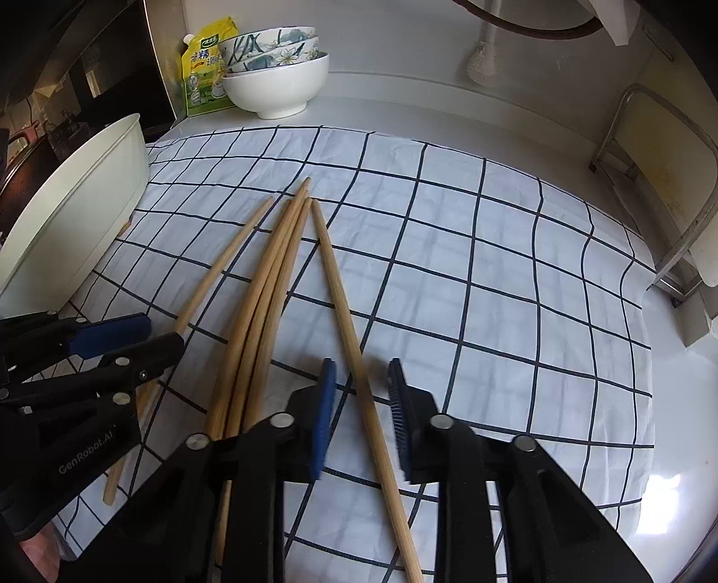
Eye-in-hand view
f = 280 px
range to pixel [541, 435]: 11 cm.
pixel [145, 243] camera range: 17 cm.
pixel [556, 415] vs pixel [415, 167] closest: Pixel [556, 415].
